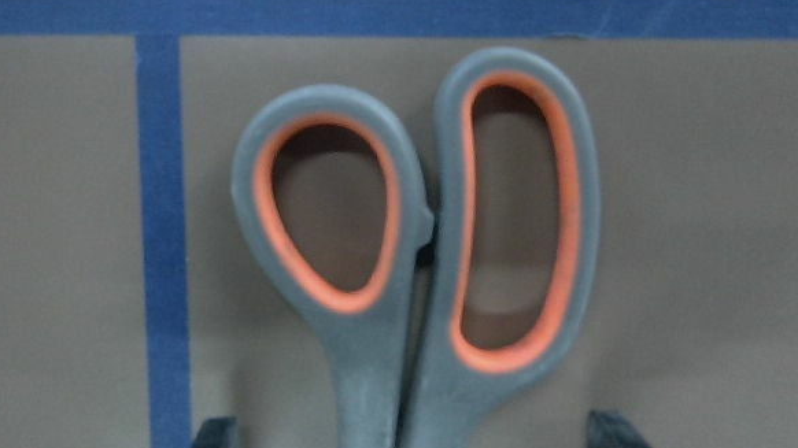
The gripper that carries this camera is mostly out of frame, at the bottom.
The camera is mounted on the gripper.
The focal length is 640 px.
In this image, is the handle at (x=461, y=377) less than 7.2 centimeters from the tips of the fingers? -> Yes.
